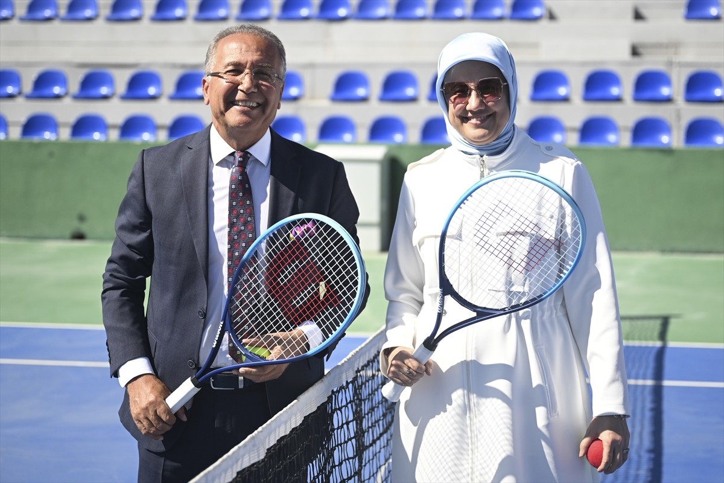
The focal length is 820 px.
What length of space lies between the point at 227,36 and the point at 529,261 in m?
1.17

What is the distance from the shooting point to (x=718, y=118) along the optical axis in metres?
12.9

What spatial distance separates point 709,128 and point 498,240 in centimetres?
1129

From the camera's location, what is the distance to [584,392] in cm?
251

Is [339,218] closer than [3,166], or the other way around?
[339,218]

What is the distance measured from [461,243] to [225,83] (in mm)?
886

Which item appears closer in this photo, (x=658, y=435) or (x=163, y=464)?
(x=163, y=464)

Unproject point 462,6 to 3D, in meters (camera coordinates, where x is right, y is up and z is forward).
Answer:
(1.85, 4.33, 15.14)

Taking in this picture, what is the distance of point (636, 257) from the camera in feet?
34.5

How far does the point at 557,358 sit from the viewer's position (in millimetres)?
2457

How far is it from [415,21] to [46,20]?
282 inches

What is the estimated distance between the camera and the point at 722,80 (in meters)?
13.3

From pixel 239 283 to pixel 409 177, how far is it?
64 cm

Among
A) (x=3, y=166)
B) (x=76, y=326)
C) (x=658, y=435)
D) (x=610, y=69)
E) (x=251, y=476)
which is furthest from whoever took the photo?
(x=610, y=69)

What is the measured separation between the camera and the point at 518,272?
8.25ft

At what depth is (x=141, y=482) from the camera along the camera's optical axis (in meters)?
2.71

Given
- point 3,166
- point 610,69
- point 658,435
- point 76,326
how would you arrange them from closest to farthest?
point 658,435, point 76,326, point 3,166, point 610,69

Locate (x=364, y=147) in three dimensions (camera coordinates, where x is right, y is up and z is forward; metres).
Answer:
(0.04, 1.25, 10.97)

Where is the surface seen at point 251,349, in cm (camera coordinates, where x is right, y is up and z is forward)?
(-34, -34, 256)

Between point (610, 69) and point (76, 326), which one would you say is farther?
point (610, 69)

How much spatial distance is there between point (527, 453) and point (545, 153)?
92 centimetres

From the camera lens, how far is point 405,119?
13625 mm

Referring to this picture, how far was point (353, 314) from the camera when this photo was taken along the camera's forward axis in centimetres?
248
